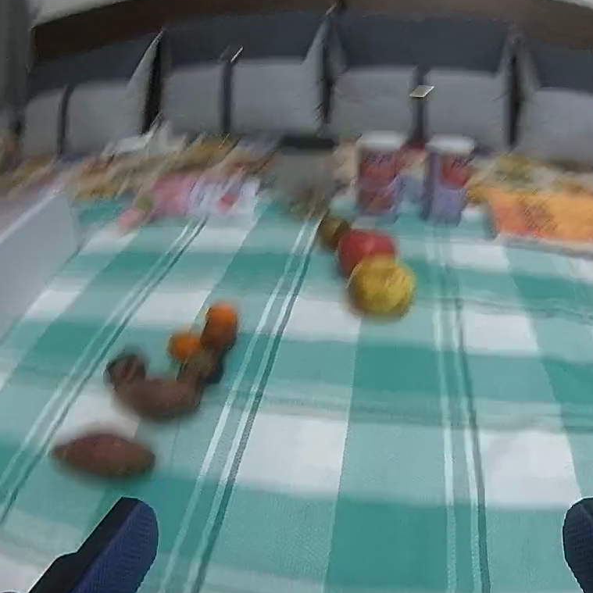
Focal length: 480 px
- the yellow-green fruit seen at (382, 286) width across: 63 millimetres.
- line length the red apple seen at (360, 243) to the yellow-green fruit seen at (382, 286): 79 millimetres.
